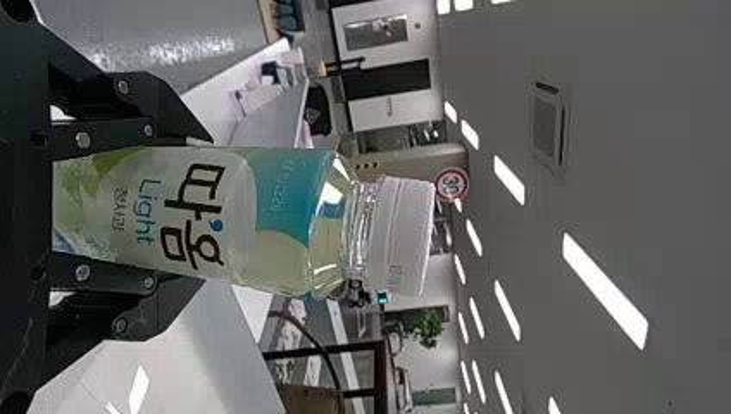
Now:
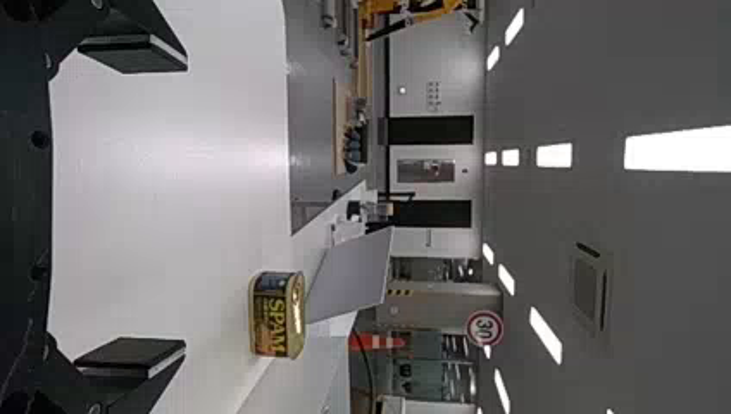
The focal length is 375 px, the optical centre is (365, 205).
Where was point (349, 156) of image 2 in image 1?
[281, 24]
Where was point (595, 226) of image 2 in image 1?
[554, 60]
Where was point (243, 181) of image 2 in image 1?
out of view
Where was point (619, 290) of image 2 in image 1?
[577, 123]
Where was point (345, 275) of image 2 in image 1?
[255, 146]
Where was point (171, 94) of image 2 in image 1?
out of view
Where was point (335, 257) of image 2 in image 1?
[248, 126]
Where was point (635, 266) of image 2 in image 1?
[593, 95]
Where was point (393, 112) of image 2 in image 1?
out of view
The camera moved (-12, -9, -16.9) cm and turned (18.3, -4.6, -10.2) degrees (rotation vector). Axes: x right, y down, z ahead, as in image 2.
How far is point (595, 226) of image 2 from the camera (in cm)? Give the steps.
In image 1: (554, 60)
Lens distortion: small
Without the rotation = (554, 60) rotated by (-18.3, 4.6, 10.2) degrees = (594, 220)
Disparity in y = 220 - 226 = -6 px, too small to triangulate
Estimated depth ≈ 368.9 cm
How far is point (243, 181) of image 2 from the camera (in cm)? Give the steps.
In image 1: out of view, so can't triangulate
Estimated depth ≈ 42.6 cm
